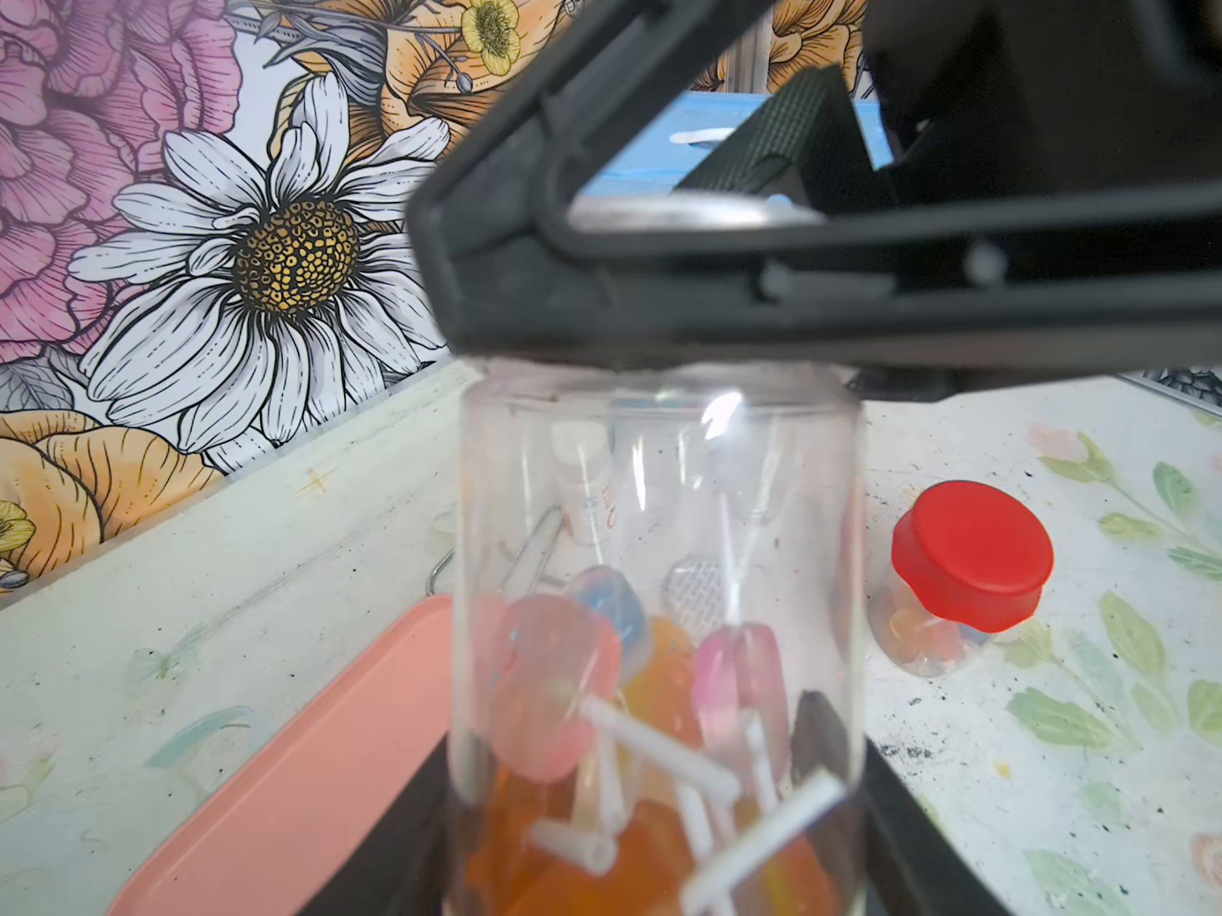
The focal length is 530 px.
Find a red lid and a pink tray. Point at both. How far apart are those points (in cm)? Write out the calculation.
Red lid: pixel (973, 554), depth ≈ 26.0 cm
Pink tray: pixel (276, 832), depth ≈ 28.0 cm
Difference across the image ≈ 38.4 cm
Depth difference = 28.0 - 26.0 = 2.0 cm
Distance = √(difference across the image² + depth difference²) = √(38.4² + 2.0²) = 38.5 cm
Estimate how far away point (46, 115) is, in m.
0.324
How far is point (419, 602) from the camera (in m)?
0.373
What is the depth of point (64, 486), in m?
0.408
